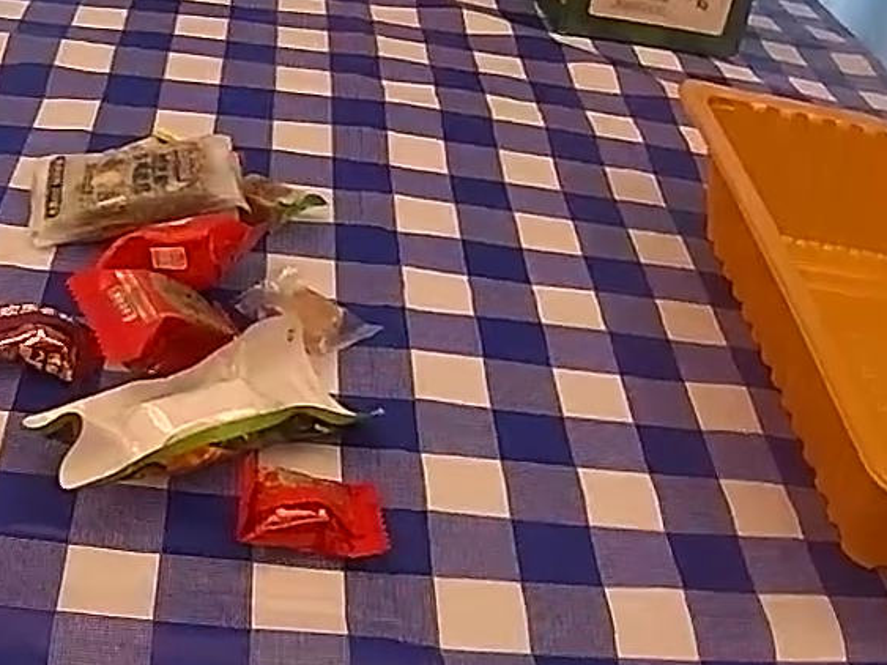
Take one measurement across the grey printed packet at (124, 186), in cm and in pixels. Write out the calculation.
True size ≈ 8.8 cm
Opposite edges: (30, 205), (240, 164)
Apparent size = √((240 - 30)² + (205 - 164)²) = 214 px
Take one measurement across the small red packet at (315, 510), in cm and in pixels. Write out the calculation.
True size ≈ 4.8 cm
Opposite edges: (237, 497), (386, 523)
Apparent size = √((386 - 237)² + (523 - 497)²) = 151 px
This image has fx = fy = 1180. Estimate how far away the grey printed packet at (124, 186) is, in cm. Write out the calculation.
Depth = focal length · true size / apparent size = 1180 · 8.8 / 214 = 48.5 cm
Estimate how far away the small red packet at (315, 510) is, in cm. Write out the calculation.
Depth = focal length · true size / apparent size = 1180 · 4.8 / 151 = 37.5 cm
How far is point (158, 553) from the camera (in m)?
0.36
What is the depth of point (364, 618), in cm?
35.2
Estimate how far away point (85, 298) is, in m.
0.40
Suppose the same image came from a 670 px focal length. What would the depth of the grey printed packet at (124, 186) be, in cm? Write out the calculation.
Depth = focal length · true size / apparent size = 670 · 8.8 / 214 = 27.6 cm
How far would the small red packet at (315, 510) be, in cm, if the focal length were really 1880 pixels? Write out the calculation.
Depth = focal length · true size / apparent size = 1880 · 4.8 / 151 = 59.8 cm
